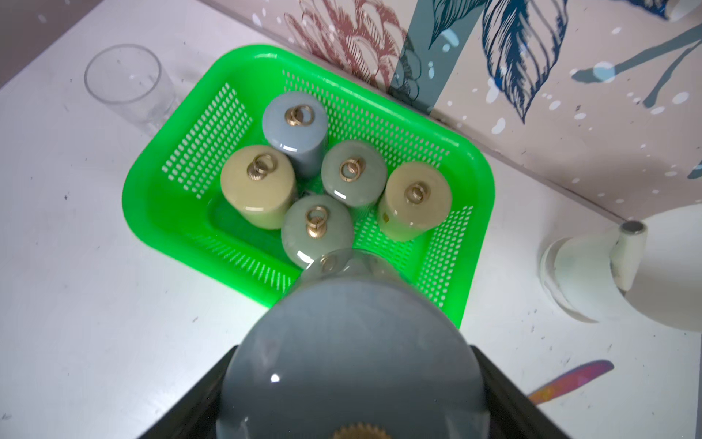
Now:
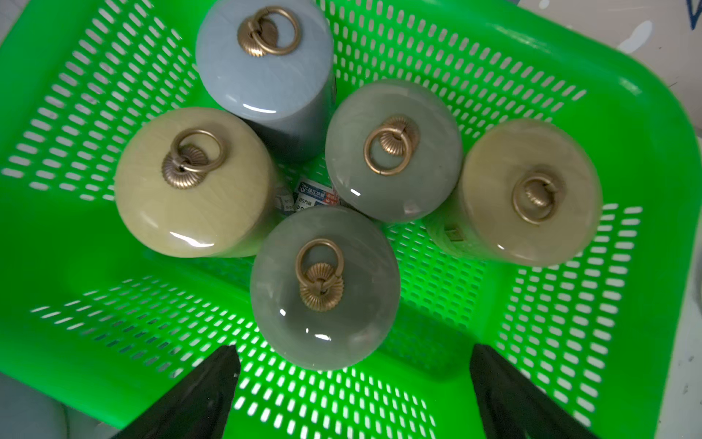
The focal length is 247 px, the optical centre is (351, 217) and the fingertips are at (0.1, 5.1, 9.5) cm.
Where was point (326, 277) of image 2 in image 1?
[319, 222]
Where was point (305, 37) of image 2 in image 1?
[315, 119]
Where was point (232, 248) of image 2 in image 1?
[272, 212]
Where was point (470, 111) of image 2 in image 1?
[398, 156]
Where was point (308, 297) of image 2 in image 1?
[310, 230]
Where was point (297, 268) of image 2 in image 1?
[306, 217]
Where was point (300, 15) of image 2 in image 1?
[314, 109]
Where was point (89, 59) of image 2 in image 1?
[205, 118]
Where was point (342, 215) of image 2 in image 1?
[328, 197]
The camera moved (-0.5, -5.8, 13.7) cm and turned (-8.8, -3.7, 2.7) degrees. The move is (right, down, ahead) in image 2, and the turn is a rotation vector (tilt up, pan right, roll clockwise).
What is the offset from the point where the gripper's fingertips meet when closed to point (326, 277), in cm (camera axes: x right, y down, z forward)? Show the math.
Match in image 1: (319, 222)
Lens distortion: small
With the camera's turn undone = (319, 222) rotated by (8.8, 3.7, -2.7) degrees = (334, 185)
Disparity in y = 185 − 277 = -92 px
Pixels from centre = 185 − 217 = -32 px
Depth = (focal length × move down − pixels from centre × move ahead) ÷ disparity = (247 × (-5.8) − (-32) × 13.7) ÷ (-92) = (-1432.6 − (-438.4)) ÷ (-92) = -994.2 ÷ (-92) = 10.8 cm
Right of the camera ≈ -1.1 cm
Down from the camera ≈ 2.4 cm
Offset = (right, down, depth) − fingertips = (-1.1, 2.4, 10.8) − (0.1, 5.1, 9.5) = (-1.2, -2.7, 1.3) cm
Between the fingers? no
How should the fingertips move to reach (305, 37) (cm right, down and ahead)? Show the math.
Match in image 1: (315, 119)
Lens distortion: small, but non-square pixels can throw off triangulation
Depth by eye ≈ 12.7 cm
Right of the camera ≈ -2.4 cm
Down from the camera ≈ -8.6 cm
Offset = (right, down, depth) − fingertips = (-2.4, -8.6, 12.7) − (0.1, 5.1, 9.5) = (-2.5, -13.7, 3.2) cm
Between the fingers? no
